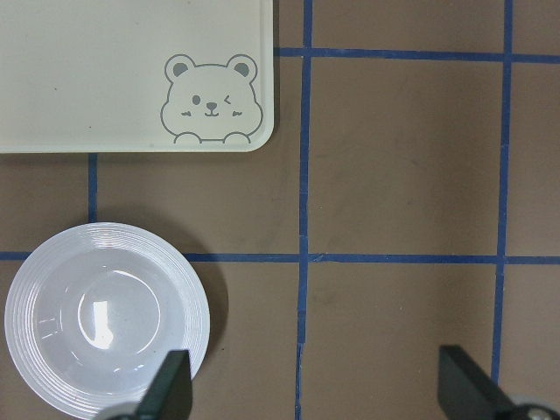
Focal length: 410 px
Compared with the empty white round plate at pixel (104, 320), is the gripper farther left?
A. No
B. Yes
A
Is it left or right that the cream tray at pixel (104, 69) needs to move in order to be horizontally centred in the image?
A. left
B. right
B
Up or down in the image: which way must the empty white round plate at pixel (104, 320) move to reach the cream tray at pixel (104, 69)?
A. down
B. up
B
